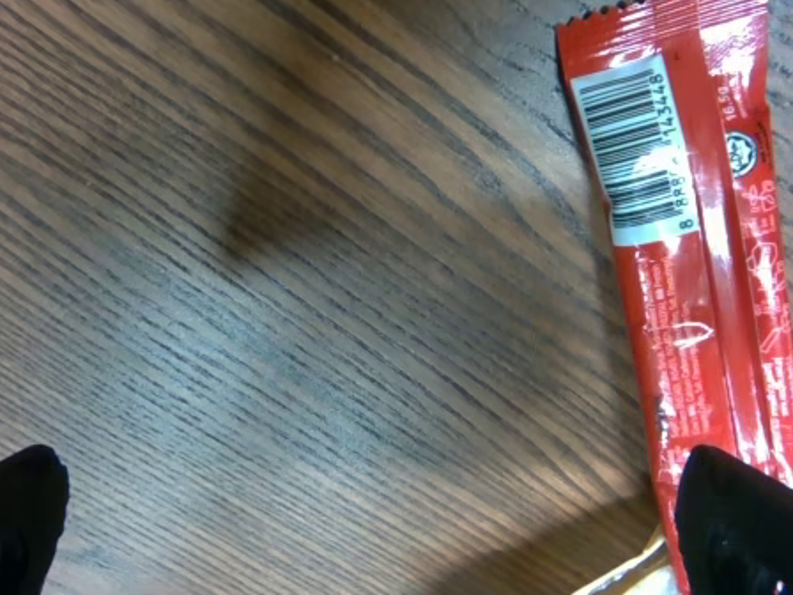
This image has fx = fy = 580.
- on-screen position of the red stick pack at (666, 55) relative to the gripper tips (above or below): Above
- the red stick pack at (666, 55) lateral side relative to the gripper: Right
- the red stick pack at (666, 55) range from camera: 10.2 centimeters
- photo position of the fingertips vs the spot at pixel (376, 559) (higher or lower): Higher
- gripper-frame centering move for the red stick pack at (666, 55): Right 5.5 centimeters, up 6.3 centimeters
